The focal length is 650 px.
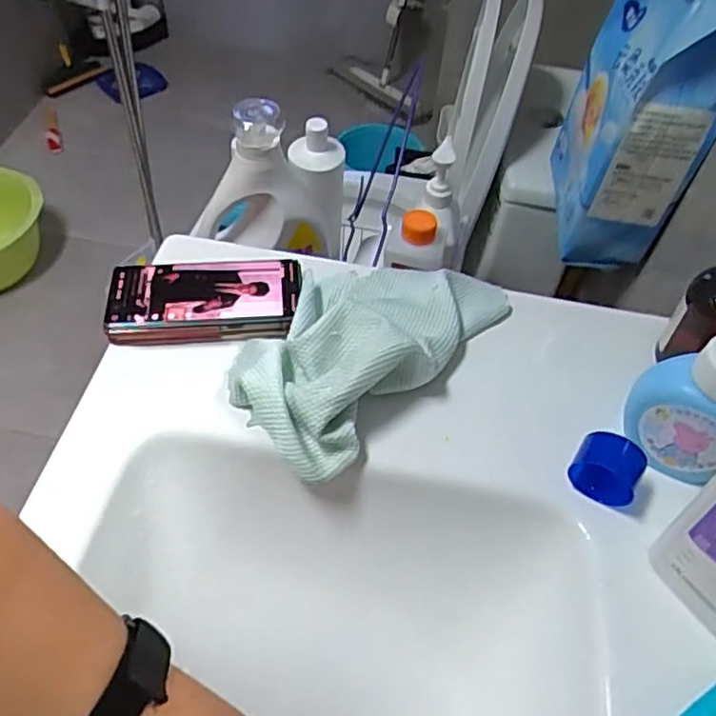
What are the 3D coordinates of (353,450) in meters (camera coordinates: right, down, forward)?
(-0.003, 0.068, 0.476)

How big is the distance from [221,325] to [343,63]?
1869 mm

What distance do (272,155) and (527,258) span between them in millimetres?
439

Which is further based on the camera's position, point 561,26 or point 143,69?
point 143,69

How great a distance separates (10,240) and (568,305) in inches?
58.29

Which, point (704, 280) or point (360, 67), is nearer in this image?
point (704, 280)

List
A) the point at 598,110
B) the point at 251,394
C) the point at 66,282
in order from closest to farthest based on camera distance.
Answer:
the point at 251,394 → the point at 598,110 → the point at 66,282

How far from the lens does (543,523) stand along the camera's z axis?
0.472 meters

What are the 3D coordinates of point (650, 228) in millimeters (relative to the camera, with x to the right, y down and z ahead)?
(340, -150, 759)

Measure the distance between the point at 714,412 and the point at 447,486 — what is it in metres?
0.188

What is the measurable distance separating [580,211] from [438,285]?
0.304 metres

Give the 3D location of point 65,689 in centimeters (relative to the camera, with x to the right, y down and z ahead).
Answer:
(-11.8, 13.3, 26.3)

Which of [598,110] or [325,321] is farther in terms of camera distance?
[598,110]

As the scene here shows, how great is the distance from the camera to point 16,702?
0.257 m

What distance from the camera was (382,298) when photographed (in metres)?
0.561

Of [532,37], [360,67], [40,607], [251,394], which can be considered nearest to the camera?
[40,607]

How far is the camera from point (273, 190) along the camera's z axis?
0.739m

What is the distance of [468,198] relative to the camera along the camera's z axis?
973 mm

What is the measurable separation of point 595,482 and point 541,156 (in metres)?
0.594

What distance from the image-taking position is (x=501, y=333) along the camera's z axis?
56.6cm

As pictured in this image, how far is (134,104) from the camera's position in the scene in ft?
4.317

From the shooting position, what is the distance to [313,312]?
0.538 m

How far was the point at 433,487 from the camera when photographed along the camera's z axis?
490 millimetres
